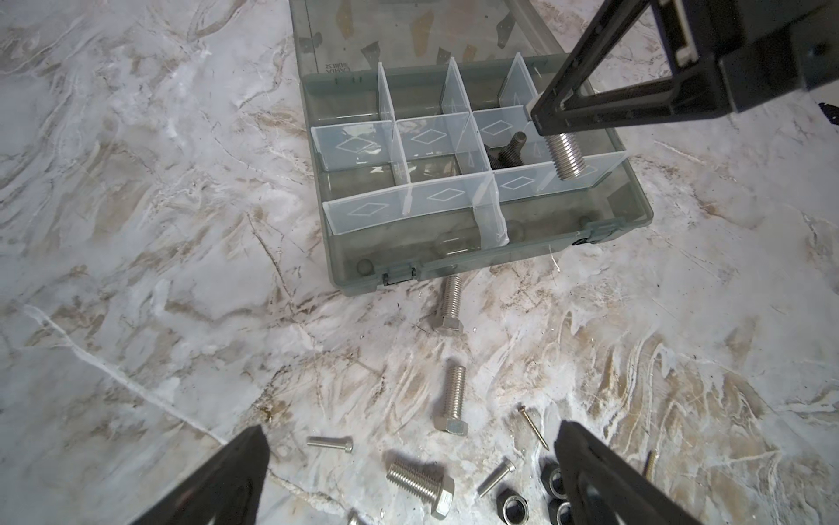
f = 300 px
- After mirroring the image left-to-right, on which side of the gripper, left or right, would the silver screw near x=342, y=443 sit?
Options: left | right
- right
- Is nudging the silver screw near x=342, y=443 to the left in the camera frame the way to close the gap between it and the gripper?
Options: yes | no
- no
